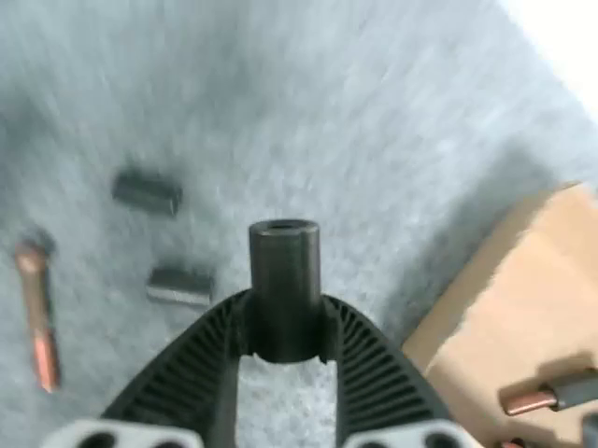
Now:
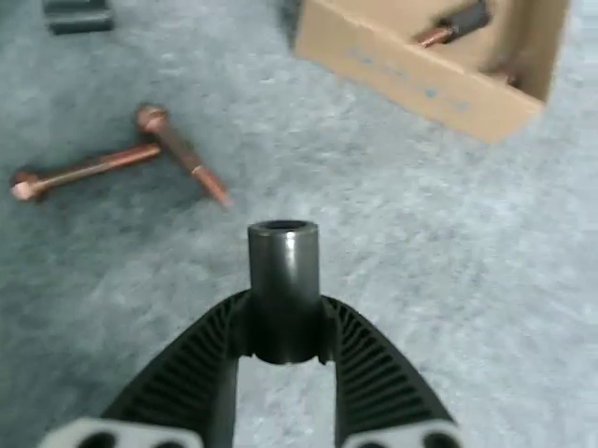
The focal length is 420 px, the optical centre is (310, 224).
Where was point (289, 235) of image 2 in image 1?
moved
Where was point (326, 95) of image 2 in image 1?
hidden
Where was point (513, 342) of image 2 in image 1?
out of view
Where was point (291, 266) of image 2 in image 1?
moved
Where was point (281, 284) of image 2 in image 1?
moved
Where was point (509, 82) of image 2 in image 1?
out of view
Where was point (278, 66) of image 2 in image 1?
hidden
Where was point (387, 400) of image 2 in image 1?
on the gripper
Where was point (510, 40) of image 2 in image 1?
out of view
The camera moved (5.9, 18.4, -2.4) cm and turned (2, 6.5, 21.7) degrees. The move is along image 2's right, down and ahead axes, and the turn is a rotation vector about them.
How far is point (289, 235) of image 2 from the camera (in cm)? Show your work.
In image 1: it moved, so can't triangulate
Depth by eye ≈ 10.1 cm
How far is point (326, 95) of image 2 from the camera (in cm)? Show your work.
In image 1: hidden, so can't triangulate
Depth by eye ≈ 27.8 cm
